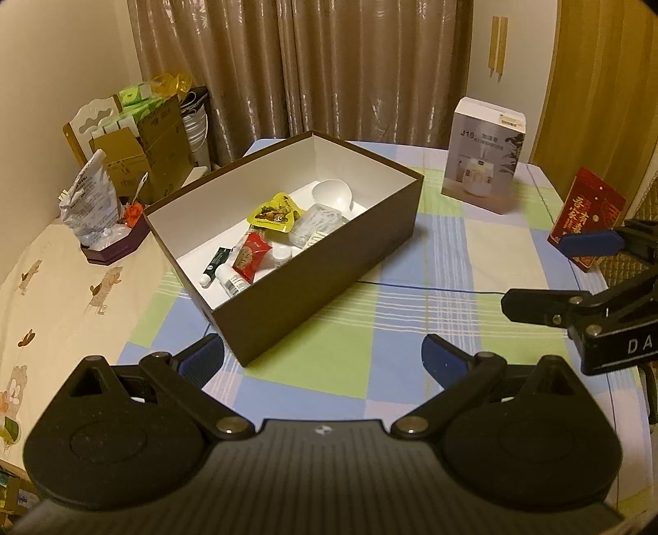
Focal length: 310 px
| closer one (the surface at column 339, row 145, the surface at column 444, row 41) | The surface at column 339, row 145 |
| range the surface at column 105, row 88 to the surface at column 416, row 386 | 205.0 cm |
| the surface at column 297, row 19 camera depth | 112.0 cm |
